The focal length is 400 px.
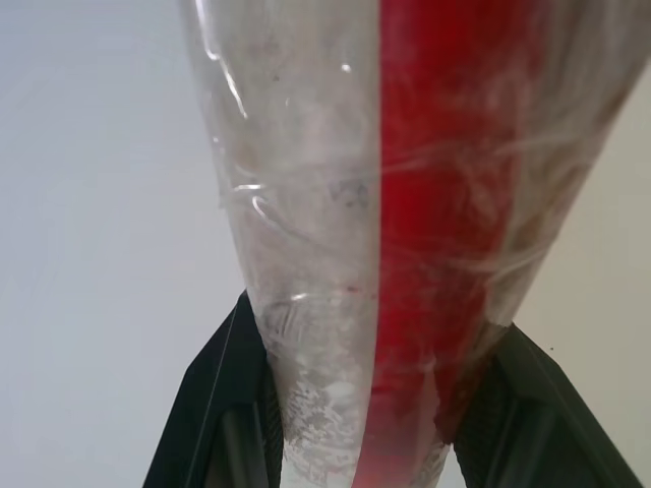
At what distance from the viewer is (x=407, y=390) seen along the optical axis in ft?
0.219

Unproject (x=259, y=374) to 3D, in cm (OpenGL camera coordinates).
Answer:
(-1.1, -2.1, -6.4)

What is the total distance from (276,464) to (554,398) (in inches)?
1.97

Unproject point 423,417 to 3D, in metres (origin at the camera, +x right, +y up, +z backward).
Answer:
(0.017, -0.030, -0.070)

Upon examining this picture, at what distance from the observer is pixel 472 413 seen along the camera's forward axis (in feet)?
0.235

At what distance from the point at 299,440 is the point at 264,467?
0.010 meters

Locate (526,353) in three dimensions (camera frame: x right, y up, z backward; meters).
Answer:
(0.035, -0.019, -0.070)

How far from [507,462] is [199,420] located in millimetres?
50

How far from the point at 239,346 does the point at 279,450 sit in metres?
0.024

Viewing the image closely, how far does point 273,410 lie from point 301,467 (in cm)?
2.0

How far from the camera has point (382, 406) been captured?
6.7 cm

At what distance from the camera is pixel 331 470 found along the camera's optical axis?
0.252 feet

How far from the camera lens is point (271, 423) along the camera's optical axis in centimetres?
6.9

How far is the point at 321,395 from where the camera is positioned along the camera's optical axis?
2.71 inches

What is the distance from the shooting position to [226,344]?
6.9 centimetres

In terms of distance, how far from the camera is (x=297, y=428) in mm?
75

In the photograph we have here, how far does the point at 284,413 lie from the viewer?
0.242 feet

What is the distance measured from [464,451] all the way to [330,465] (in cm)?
2.5
